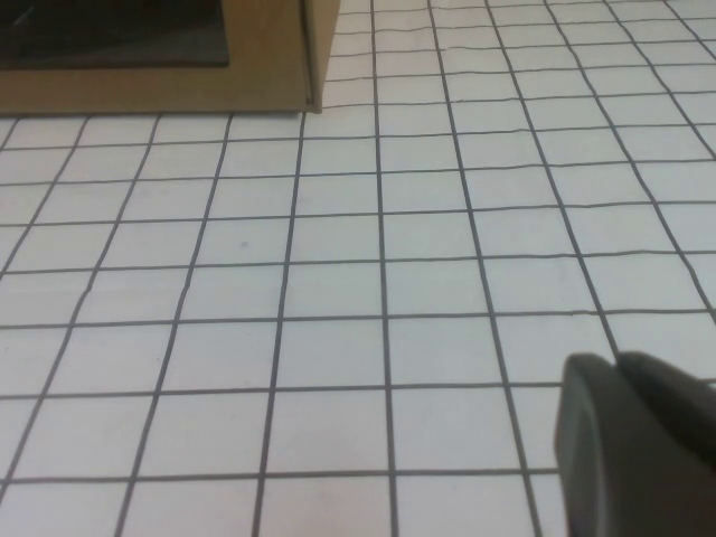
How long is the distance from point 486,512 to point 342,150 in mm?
245

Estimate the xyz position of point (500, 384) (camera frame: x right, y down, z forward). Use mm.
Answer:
(62, 45, 279)

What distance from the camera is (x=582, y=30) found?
530 millimetres

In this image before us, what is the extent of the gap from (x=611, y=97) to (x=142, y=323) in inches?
13.08

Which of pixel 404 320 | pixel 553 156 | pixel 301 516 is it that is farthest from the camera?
pixel 553 156

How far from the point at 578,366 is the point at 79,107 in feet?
1.400

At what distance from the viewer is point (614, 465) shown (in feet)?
0.261

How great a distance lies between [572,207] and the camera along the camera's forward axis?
36.5 cm

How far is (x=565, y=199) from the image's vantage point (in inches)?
14.57

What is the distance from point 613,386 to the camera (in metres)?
0.099

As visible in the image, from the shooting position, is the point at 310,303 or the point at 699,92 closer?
the point at 310,303

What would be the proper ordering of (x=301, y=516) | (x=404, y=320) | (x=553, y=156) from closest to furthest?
1. (x=301, y=516)
2. (x=404, y=320)
3. (x=553, y=156)

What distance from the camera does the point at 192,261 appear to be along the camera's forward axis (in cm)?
34.5

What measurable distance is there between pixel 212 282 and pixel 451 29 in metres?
0.323

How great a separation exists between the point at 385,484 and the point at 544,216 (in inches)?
7.09

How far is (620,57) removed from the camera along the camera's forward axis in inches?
19.41

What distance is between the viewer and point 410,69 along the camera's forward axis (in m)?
0.491

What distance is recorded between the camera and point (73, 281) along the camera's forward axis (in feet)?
1.105

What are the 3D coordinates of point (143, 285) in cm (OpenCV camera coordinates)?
(-10.1, 0.5, 33.3)

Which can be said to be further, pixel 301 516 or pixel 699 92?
pixel 699 92

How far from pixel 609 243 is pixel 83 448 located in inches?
10.25

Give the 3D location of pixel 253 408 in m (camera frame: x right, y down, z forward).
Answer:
(-0.039, 0.054, 0.275)

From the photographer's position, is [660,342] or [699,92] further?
[699,92]
